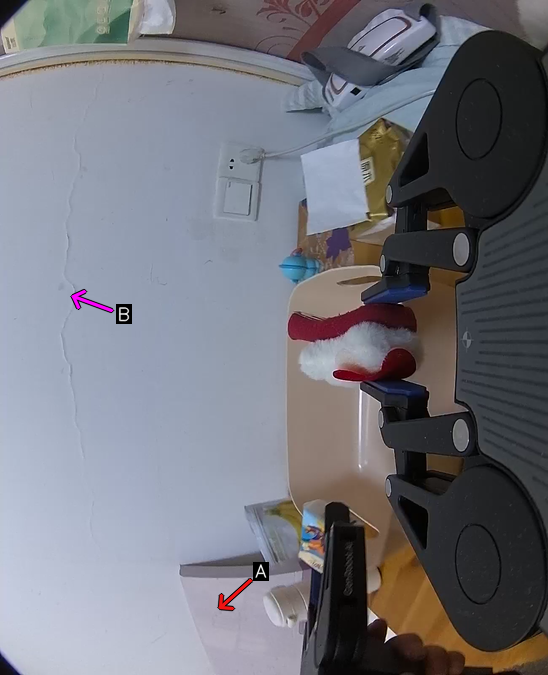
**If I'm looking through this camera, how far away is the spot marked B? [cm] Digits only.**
46.0

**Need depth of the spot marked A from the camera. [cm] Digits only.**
57.5

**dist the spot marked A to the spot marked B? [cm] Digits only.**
79.7

